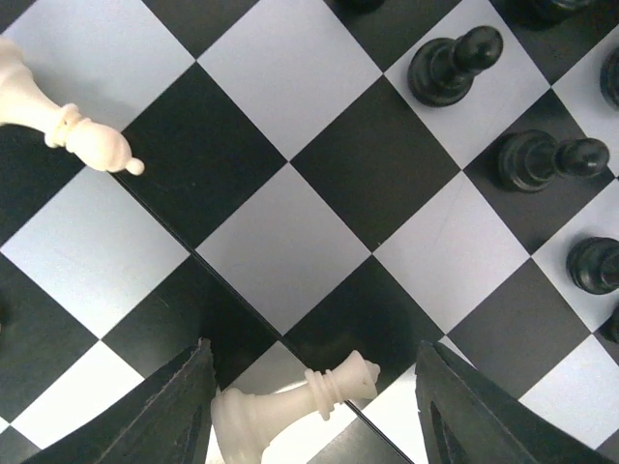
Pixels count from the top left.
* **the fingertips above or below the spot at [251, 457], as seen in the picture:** above
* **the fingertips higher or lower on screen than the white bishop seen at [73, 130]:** lower
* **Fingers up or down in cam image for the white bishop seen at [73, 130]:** up
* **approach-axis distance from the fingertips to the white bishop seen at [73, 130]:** 0.007m
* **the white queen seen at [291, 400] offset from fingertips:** 0.006m left / 0.005m down / 0.007m back
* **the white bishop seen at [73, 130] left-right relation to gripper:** left
